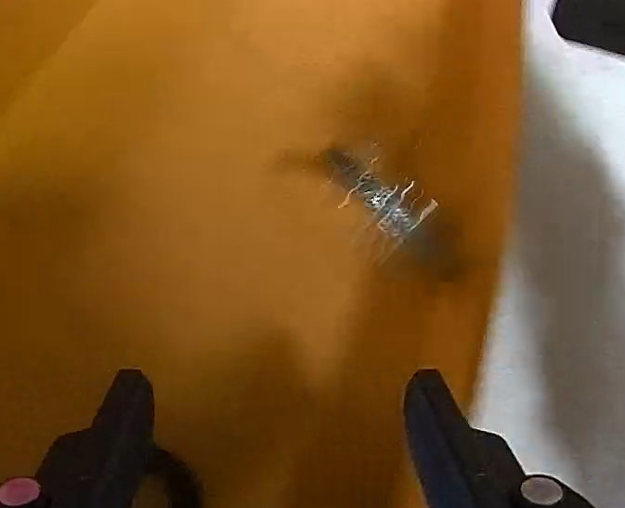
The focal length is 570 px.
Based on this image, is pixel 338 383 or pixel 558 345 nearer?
pixel 338 383

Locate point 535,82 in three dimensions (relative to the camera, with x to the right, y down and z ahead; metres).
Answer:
(0.125, -0.094, 0.289)

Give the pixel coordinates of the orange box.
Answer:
[502, 119]

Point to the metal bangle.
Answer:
[391, 207]

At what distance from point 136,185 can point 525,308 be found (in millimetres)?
157

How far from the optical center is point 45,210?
0.196m

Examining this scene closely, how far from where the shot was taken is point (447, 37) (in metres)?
0.272

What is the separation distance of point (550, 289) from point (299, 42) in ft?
0.514

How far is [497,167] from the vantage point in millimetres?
183

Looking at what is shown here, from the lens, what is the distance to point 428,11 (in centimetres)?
28.4

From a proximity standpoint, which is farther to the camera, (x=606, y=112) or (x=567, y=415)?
(x=606, y=112)

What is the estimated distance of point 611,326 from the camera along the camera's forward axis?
0.711ft

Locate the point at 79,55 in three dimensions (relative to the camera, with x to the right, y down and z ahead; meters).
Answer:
(-0.105, -0.090, 0.232)

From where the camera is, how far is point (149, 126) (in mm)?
219

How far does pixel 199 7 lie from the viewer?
25.6cm

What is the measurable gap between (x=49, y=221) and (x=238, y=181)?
2.88 inches

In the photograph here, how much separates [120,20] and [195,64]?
4.9 centimetres

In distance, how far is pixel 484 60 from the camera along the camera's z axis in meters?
0.232

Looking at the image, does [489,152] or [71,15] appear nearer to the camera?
[489,152]
